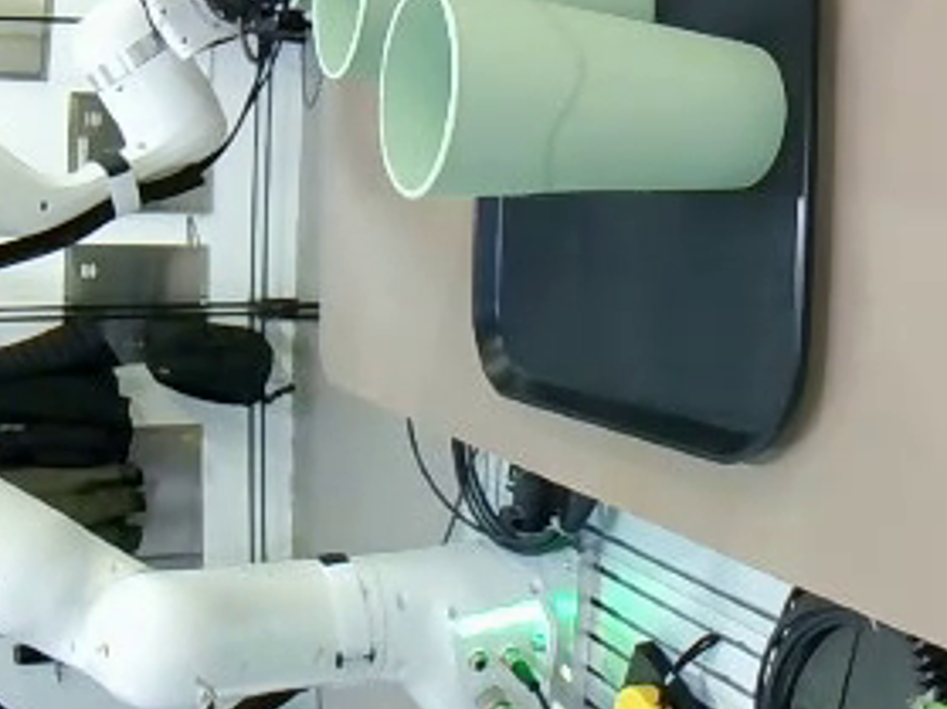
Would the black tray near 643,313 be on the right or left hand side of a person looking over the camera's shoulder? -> right
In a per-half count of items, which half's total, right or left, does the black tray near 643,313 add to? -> right
